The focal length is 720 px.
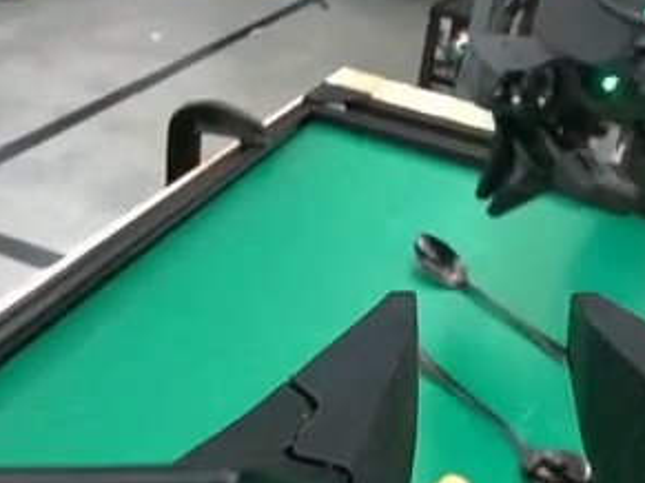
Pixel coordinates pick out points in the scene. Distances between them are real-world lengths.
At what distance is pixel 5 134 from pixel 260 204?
6.634ft

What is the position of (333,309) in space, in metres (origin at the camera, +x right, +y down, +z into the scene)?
(0.010, 0.048, 0.528)

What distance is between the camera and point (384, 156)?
2.418 feet

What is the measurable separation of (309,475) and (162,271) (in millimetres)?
503

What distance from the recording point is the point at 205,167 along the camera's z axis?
659 mm

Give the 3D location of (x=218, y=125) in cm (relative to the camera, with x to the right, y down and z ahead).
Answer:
(-9.7, -11.2, 70.1)

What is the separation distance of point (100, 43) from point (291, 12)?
3.429 ft

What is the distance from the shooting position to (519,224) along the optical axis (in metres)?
0.651

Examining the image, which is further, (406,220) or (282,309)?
(406,220)

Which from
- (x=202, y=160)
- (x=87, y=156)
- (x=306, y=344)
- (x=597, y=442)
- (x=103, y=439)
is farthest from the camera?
(x=87, y=156)

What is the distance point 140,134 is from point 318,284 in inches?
81.58

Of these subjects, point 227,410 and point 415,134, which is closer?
point 227,410

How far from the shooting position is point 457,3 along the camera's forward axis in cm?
275.3

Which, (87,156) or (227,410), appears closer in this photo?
(227,410)

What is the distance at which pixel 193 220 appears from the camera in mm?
605

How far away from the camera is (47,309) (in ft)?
1.593

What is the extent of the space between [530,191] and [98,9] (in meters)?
3.370

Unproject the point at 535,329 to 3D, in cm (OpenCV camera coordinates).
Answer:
(15.9, 6.5, 52.2)

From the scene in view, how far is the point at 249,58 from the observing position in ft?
10.352

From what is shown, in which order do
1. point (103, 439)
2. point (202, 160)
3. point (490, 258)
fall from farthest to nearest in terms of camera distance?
point (202, 160) → point (490, 258) → point (103, 439)

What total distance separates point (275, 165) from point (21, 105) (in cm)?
214.6

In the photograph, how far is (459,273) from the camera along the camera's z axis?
56.5 centimetres

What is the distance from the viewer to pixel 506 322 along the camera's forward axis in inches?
20.92
